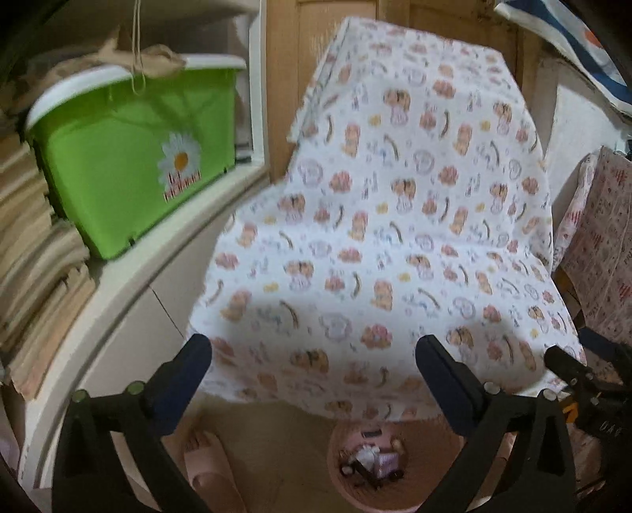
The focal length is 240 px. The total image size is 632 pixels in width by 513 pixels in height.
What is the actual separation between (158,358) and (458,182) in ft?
1.82

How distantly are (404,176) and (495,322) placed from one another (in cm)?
23.7

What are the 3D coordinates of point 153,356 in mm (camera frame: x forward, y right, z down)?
(311, -261, 147)

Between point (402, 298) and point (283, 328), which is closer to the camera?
point (283, 328)

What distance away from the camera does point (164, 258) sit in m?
0.32

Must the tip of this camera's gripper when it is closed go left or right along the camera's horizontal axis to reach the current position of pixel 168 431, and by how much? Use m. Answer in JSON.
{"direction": "left", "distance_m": 0.050}

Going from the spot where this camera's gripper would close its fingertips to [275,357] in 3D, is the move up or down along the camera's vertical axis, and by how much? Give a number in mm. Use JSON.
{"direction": "down", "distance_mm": 54}

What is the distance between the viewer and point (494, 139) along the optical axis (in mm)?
244

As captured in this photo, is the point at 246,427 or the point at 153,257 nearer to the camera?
the point at 153,257

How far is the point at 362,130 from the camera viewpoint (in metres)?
0.29

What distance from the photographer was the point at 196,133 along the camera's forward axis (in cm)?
35.1

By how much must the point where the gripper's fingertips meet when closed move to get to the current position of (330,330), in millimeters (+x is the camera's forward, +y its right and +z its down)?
(109, 17, 30)

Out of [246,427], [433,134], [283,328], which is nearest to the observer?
[283,328]

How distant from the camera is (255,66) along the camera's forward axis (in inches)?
15.29

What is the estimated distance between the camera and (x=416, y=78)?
9.12 inches

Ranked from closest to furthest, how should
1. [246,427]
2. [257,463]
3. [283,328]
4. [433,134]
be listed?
[283,328] < [433,134] < [257,463] < [246,427]

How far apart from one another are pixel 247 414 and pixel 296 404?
1.046 ft

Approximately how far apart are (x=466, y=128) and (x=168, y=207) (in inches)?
19.15

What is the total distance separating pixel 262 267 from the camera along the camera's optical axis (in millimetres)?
308

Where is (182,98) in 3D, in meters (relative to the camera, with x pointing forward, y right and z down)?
(0.273, -0.209, -0.267)

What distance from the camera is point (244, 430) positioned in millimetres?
481

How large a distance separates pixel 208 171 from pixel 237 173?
89mm

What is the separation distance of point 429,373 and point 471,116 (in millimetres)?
339

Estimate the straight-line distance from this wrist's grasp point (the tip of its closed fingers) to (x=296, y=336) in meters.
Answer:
0.11

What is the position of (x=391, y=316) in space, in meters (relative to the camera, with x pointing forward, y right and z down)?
(0.252, 0.085, 0.056)

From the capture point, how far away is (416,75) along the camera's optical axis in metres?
0.23
